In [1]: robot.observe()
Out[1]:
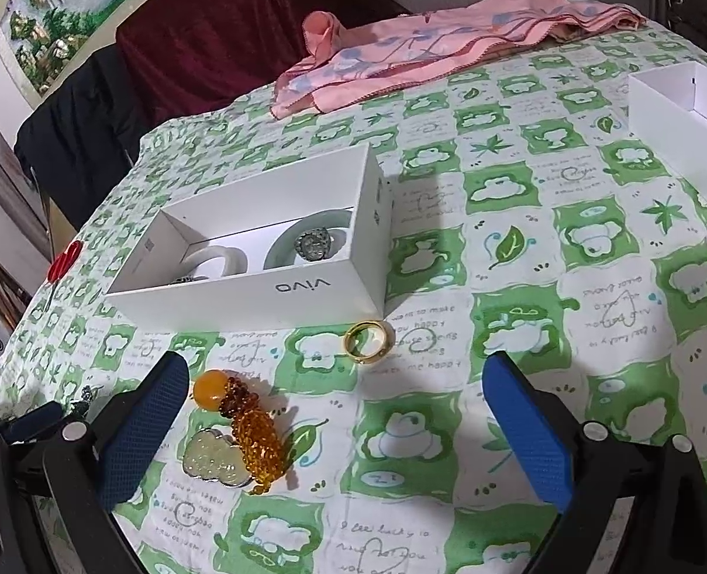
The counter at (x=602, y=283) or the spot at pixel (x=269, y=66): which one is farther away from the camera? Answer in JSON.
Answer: {"result": "spot at pixel (x=269, y=66)"}
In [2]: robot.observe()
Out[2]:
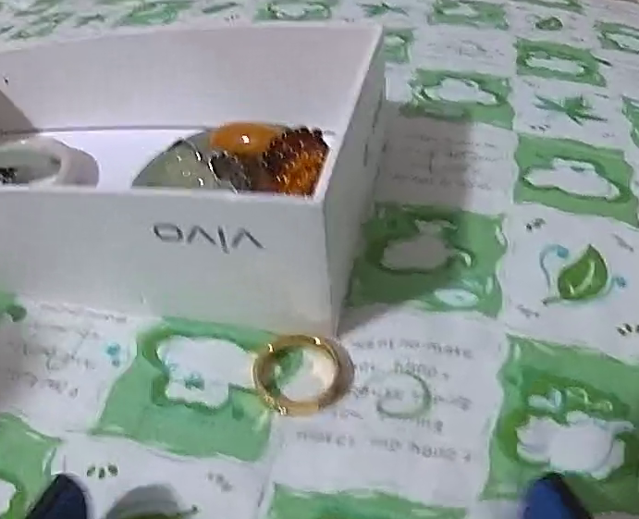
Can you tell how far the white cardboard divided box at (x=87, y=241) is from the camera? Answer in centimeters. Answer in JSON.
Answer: {"result_cm": 13.7}
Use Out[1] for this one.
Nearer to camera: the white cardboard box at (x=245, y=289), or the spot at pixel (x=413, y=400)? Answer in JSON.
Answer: {"result": "spot at pixel (x=413, y=400)"}
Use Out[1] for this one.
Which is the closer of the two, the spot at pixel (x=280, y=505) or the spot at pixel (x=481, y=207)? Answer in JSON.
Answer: {"result": "spot at pixel (x=280, y=505)"}
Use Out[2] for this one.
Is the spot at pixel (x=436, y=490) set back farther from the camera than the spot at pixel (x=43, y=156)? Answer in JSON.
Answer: {"result": false}
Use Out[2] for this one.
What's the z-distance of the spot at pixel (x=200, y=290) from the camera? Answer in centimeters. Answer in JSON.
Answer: {"result_cm": 14.2}
